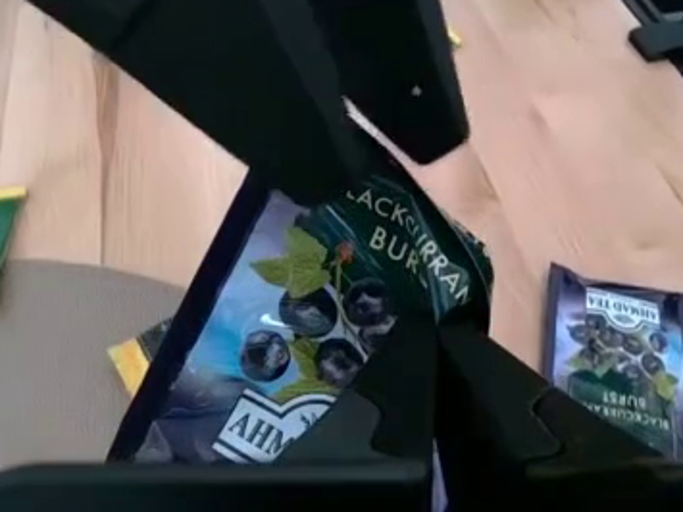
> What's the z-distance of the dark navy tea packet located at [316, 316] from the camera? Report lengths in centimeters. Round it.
11
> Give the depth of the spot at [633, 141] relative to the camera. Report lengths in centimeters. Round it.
33
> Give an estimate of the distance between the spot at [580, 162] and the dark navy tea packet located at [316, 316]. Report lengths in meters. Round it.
0.25
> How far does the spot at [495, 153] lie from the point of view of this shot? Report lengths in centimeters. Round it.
32
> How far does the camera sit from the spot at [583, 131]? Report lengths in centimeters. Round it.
33
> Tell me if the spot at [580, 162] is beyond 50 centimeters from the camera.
Nope
